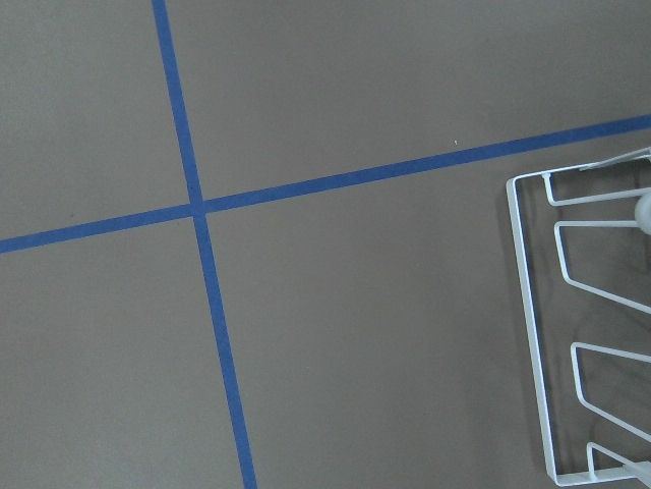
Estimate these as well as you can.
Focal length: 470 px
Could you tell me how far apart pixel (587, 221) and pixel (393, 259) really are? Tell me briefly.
Roughly 14.7 cm.

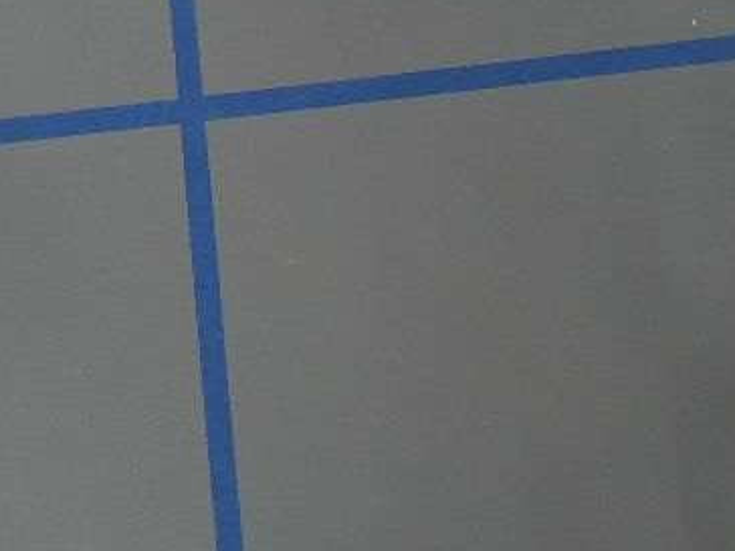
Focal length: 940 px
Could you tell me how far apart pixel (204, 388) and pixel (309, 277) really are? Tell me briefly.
Roughly 5.9 cm.

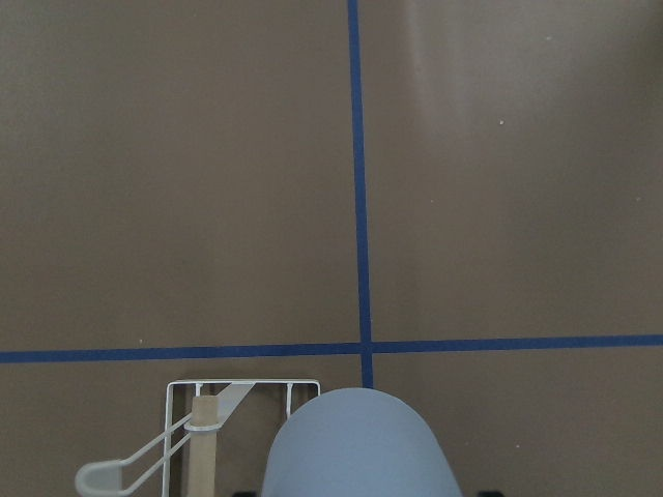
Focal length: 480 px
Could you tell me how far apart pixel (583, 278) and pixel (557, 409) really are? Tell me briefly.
Roughly 12.3 cm.

